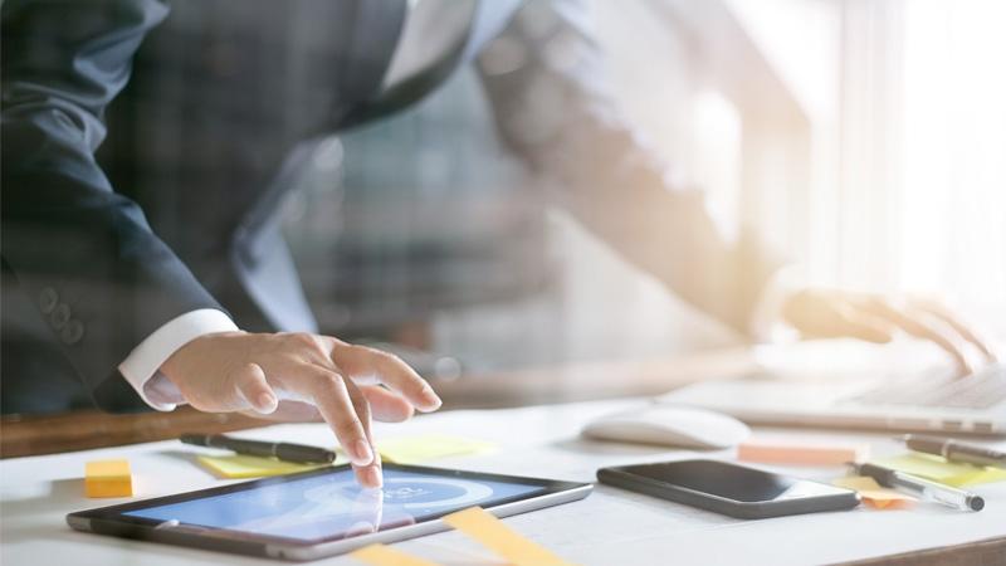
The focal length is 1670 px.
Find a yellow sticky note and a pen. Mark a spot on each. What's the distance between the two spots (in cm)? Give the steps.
Yellow sticky note: at (252, 466), depth ≈ 99.2 cm
Pen: at (263, 448), depth ≈ 100.6 cm
Difference across the image ≈ 1.0 cm
Depth difference = 100.6 − 99.2 = 1.4 cm
Distance = √(difference across the image² + depth difference²) = √(1.0² + 1.4²) = 1.7 cm
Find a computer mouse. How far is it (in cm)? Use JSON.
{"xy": [669, 427], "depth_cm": 107.1}
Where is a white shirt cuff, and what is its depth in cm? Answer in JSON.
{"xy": [164, 350], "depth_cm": 101.8}
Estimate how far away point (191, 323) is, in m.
1.02
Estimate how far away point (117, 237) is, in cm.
108.3
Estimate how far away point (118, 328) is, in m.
1.04
